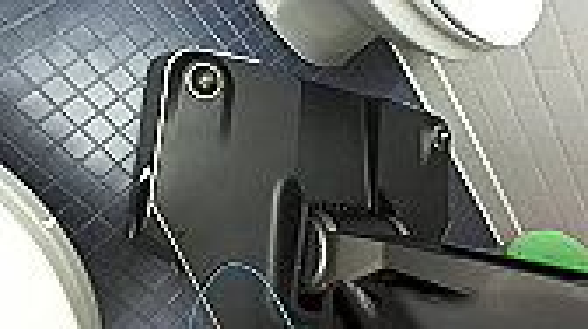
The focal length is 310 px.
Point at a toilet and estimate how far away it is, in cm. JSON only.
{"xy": [453, 29], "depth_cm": 48.6}
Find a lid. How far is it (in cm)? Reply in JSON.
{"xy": [498, 22], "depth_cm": 50.4}
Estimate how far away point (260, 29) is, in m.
0.815
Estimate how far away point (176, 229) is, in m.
0.442
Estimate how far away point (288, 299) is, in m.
0.489
